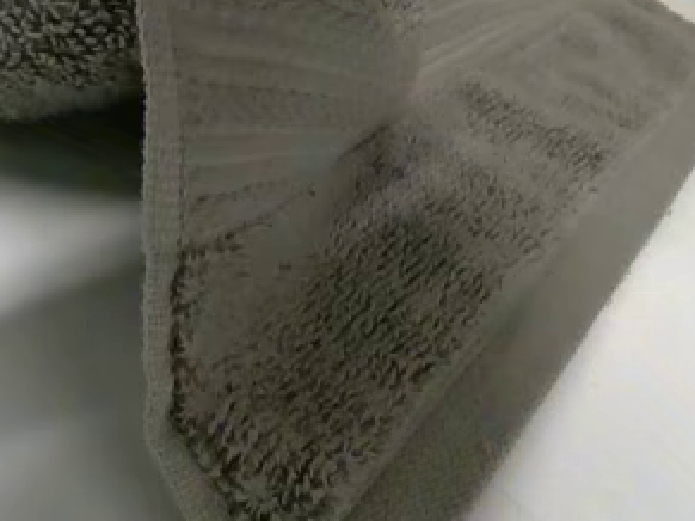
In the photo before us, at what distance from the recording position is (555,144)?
0.274 m

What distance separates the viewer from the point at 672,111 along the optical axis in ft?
1.099

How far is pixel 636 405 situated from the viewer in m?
0.222

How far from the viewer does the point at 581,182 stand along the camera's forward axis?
0.266 meters
